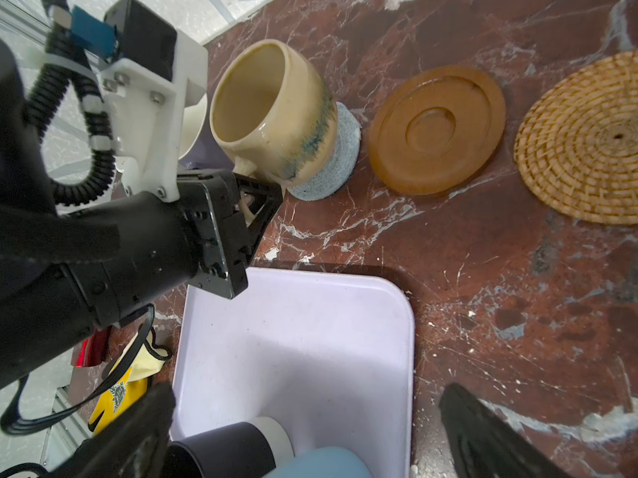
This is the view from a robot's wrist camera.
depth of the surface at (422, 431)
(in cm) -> 21.1 cm
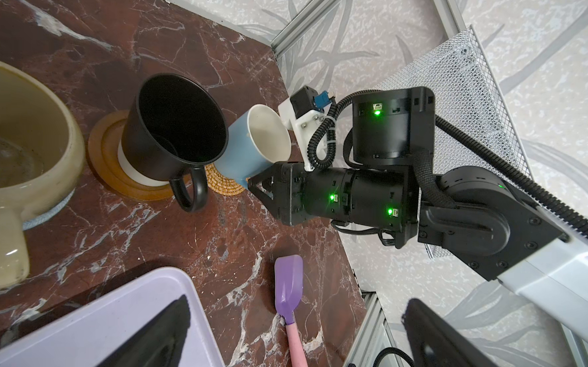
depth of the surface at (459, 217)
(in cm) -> 16.2 cm
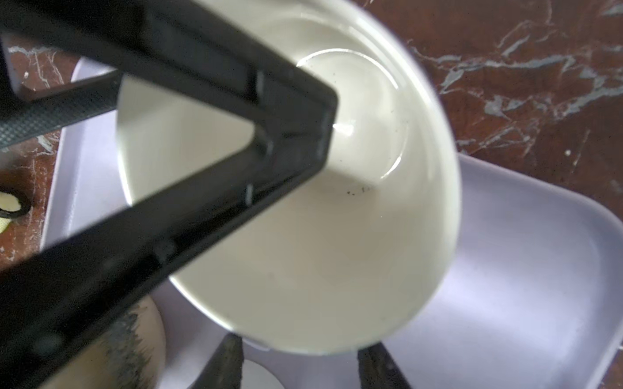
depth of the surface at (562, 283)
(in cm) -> 14.4 cm
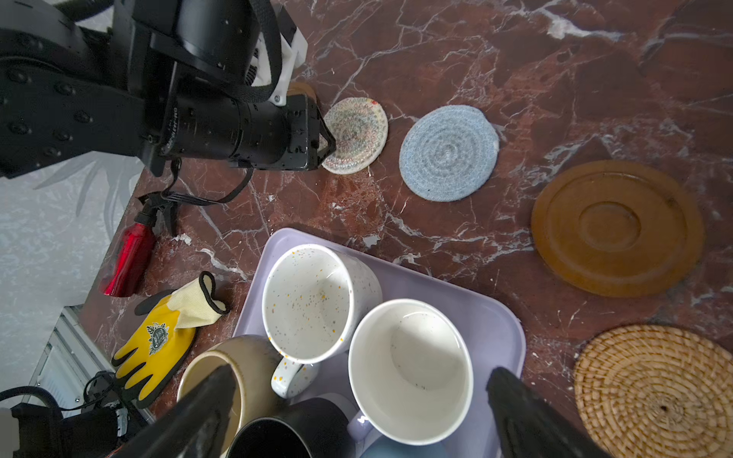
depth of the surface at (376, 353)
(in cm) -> 23.3 cm
